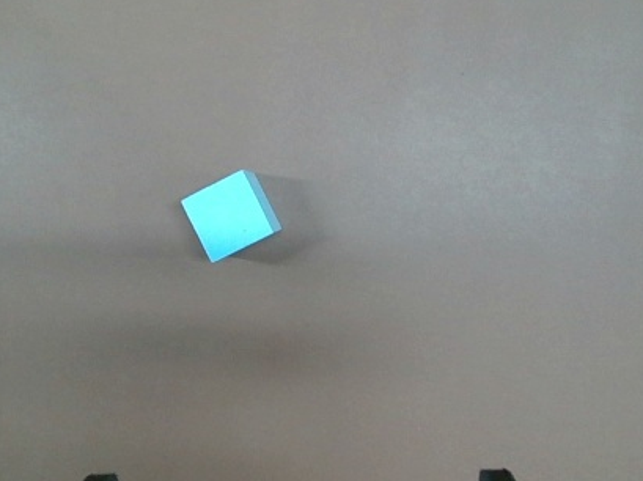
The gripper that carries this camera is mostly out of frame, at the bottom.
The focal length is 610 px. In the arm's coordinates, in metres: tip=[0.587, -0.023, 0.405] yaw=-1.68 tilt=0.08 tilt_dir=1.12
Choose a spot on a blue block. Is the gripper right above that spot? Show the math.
Blue block: pixel (231, 214)
Going straight down, the gripper lands at: (357, 281)
Offset right in the image ≈ -0.102 m
Offset up in the image ≈ 0.064 m
Image right, in the arm's axes = (cos(yaw), sin(yaw)) = (cos(-1.68), sin(-1.68)) = (-0.109, -0.994)
Image up, in the arm's axes = (-sin(yaw), cos(yaw)) = (0.994, -0.109)
Move = offset right × image right + offset up × image up = -0.102 × (-0.109, -0.994) + 0.064 × (0.994, -0.109) = (0.075, 0.094) m
New position = tip + move = (0.587, -0.023) + (0.075, 0.094) = (0.662, 0.071) m
Distance to move = √(0.075² + 0.094²) = 0.120 m
Lined up (within 0.02 m)? 0.120 ≥ 0.02, so no
